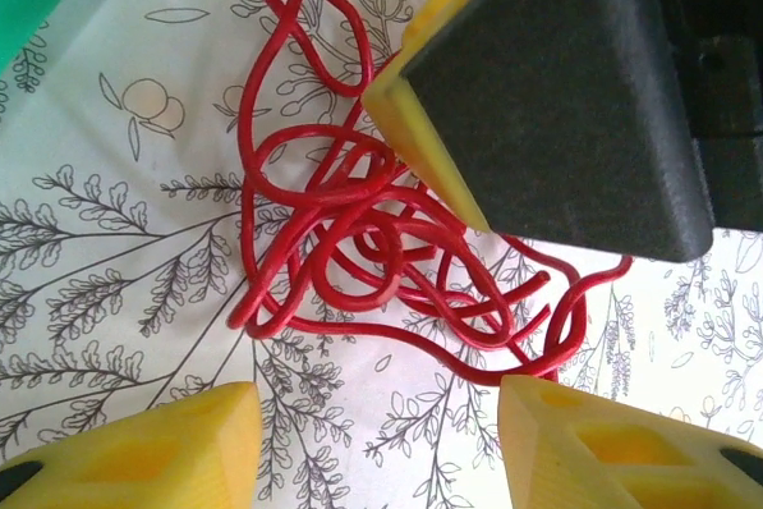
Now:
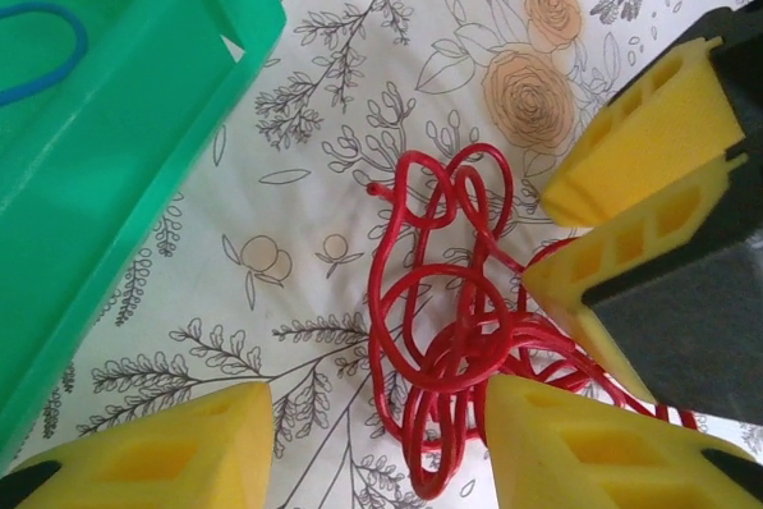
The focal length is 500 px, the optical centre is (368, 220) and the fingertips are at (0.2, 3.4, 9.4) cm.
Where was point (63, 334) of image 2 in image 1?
out of view
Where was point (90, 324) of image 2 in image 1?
out of view
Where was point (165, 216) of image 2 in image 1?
[25, 46]
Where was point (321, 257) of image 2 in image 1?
[220, 109]
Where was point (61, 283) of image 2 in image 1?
out of view
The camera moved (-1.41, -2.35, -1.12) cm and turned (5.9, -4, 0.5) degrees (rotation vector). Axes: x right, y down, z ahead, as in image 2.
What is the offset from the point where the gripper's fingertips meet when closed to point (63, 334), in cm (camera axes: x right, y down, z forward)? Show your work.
In image 1: out of view, so can't triangulate
Depth by eye ≈ 7.7 cm
Right of the camera = (x - centre x) · depth / focal length = (63 - 368) · 7.7 / 500 = -4.7 cm
Down from the camera = (y - centre y) · depth / focal length = (334 - 220) · 7.7 / 500 = 1.8 cm
From the fingertips = (right, down, depth) - fingertips = (-4.7, 1.8, 7.7) - (0.2, 3.4, 9.4) = (-4.9, -1.6, -1.7) cm
Between the fingers? no
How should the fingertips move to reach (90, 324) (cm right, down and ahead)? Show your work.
In image 1: out of view, so can't triangulate
Depth by eye ≈ 8.3 cm
Right of the camera = (x - centre x) · depth / focal length = (90 - 368) · 8.3 / 500 = -4.6 cm
Down from the camera = (y - centre y) · depth / focal length = (324 - 220) · 8.3 / 500 = 1.7 cm
From the fingertips = (right, down, depth) - fingertips = (-4.6, 1.7, 8.3) - (0.2, 3.4, 9.4) = (-4.8, -1.7, -1.1) cm
Between the fingers? no
